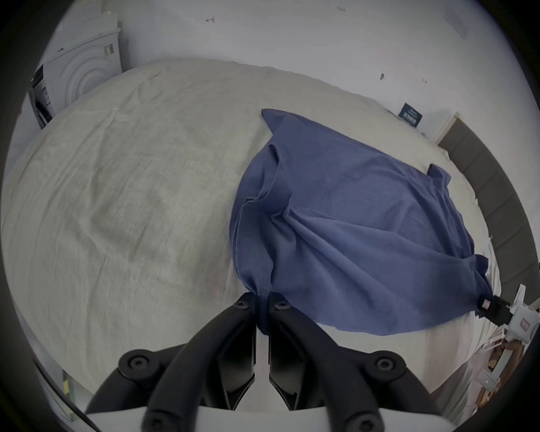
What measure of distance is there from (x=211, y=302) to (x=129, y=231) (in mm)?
110

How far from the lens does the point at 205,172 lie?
189mm

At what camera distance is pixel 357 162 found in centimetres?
25.7

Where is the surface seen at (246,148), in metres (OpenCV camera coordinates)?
(-0.032, -0.093, 0.223)

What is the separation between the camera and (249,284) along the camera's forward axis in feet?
0.428

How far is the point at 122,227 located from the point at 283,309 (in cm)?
17.2

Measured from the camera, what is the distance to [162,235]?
142 millimetres

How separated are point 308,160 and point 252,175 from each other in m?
0.089

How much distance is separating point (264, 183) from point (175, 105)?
269 millimetres

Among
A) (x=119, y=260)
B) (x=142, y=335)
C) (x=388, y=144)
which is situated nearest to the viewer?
(x=142, y=335)

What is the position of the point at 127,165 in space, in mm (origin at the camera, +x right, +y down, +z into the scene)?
(-191, -69, 172)

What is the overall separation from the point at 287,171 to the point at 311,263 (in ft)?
0.381

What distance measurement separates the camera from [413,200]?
0.247 metres

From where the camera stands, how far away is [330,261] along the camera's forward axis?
161mm

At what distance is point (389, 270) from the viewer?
167mm

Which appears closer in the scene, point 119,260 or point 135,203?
point 119,260

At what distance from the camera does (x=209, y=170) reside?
192mm

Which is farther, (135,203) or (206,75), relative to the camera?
(206,75)

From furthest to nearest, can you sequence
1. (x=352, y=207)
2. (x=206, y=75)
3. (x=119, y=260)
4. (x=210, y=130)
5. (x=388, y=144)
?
(x=206, y=75) > (x=388, y=144) > (x=210, y=130) > (x=352, y=207) > (x=119, y=260)

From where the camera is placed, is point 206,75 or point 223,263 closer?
point 223,263

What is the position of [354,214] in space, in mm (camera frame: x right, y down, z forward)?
(107, -3, 201)

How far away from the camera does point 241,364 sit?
6.4 cm

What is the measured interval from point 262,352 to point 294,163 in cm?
21.8
